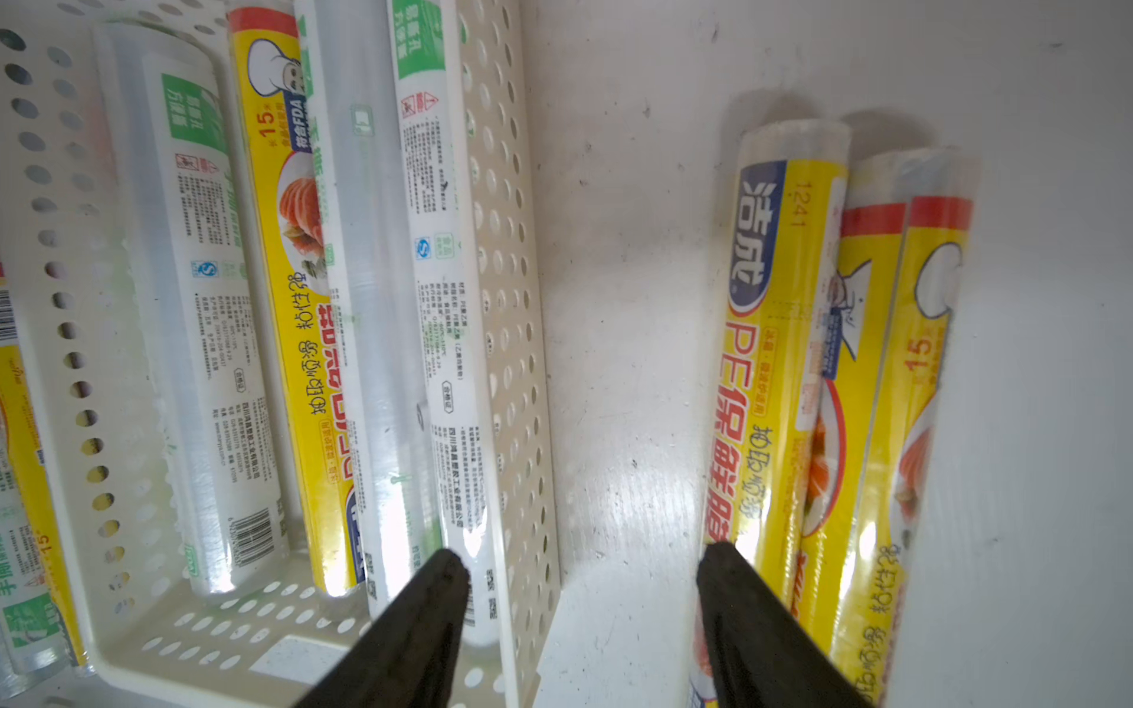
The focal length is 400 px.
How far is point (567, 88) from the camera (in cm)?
19.5
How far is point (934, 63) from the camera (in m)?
0.160
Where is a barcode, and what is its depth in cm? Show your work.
Pixel: (254, 541)
Endpoints: (249, 516), (255, 561)
Apparent size = sqrt((255 - 249)^2 + (561 - 516)^2) = 45 px
True size ≈ 2.8 cm
Depth = focal length * true size / apparent size = 400 * 2.8 / 45 = 24.9 cm
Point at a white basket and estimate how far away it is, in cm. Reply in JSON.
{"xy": [179, 650], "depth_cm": 22.2}
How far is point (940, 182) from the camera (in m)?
0.133
